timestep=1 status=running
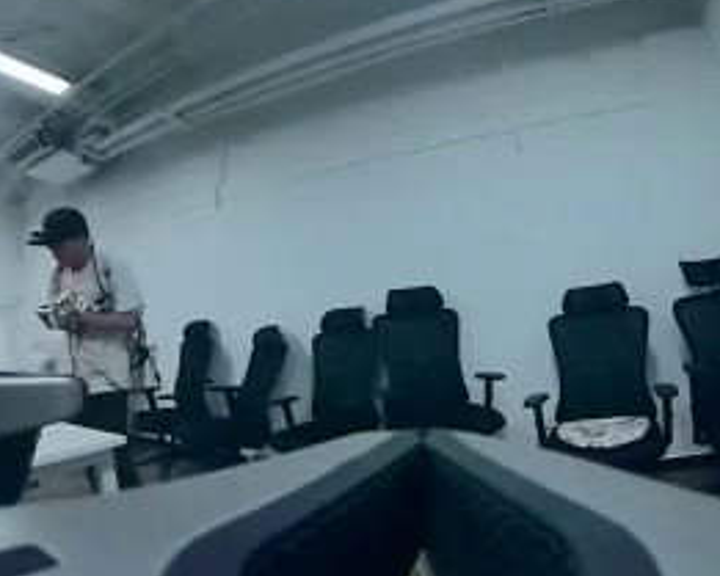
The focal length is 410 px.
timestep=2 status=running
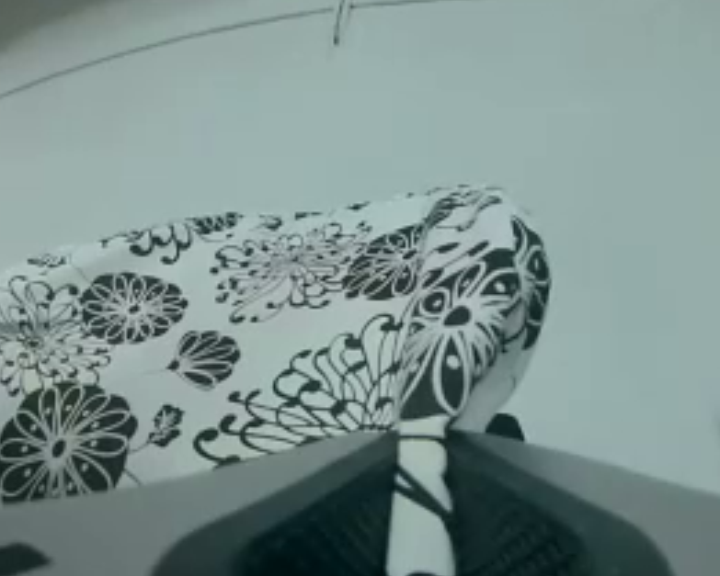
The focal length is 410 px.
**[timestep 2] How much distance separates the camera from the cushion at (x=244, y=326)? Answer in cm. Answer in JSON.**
{"value_cm": 23}

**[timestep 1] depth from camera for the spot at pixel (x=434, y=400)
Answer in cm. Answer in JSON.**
{"value_cm": 224}

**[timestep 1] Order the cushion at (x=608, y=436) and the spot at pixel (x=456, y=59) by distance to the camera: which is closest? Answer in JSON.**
{"value": "cushion at (x=608, y=436)"}

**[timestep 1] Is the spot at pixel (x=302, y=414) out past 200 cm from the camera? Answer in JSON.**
{"value": true}

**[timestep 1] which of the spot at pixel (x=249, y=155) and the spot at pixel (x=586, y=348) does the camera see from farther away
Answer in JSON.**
{"value": "spot at pixel (x=249, y=155)"}

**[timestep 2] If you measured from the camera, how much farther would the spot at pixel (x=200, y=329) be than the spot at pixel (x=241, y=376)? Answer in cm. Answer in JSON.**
{"value_cm": 4}

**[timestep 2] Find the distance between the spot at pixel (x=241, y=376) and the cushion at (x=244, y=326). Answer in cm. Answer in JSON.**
{"value_cm": 4}

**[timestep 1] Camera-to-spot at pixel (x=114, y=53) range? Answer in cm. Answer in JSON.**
{"value_cm": 343}

